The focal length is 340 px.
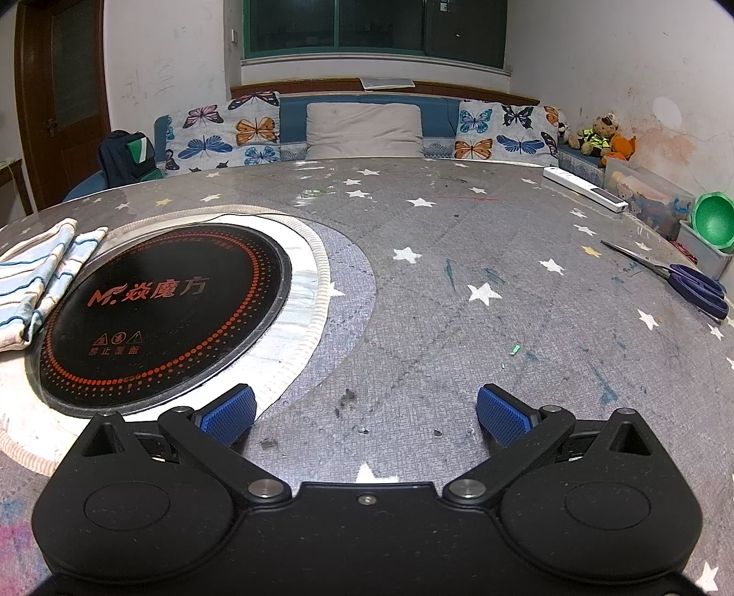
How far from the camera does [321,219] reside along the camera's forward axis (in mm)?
315

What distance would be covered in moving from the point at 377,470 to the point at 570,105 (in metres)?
2.385

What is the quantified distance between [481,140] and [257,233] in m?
1.716

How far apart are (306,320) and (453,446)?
0.113 meters

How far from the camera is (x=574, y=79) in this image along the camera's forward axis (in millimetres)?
1497

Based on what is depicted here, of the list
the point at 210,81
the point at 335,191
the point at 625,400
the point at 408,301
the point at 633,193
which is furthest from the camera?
the point at 210,81

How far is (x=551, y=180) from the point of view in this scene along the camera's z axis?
1.592 feet

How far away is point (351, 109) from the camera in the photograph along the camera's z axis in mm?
1555

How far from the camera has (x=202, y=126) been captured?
1.408 m

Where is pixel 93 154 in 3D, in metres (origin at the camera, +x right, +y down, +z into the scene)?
(-1.967, -1.086, 1.690)

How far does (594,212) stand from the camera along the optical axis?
384mm

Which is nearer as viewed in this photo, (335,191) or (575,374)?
(575,374)

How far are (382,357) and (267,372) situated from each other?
2.37 inches

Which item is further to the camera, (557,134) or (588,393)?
(557,134)

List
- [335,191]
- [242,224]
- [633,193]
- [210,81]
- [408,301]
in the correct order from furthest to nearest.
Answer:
[210,81], [633,193], [335,191], [242,224], [408,301]

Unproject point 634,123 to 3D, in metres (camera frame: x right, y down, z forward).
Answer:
(1.368, -0.936, 1.168)

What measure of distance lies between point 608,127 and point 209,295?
6.666ft

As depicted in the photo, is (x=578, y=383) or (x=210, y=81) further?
(x=210, y=81)

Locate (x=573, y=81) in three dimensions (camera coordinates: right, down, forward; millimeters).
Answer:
(1291, -1402, 1517)

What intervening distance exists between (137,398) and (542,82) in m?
2.707

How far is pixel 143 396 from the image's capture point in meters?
0.153

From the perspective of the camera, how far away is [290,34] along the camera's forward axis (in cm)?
188.9

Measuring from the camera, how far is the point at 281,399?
6.13 inches
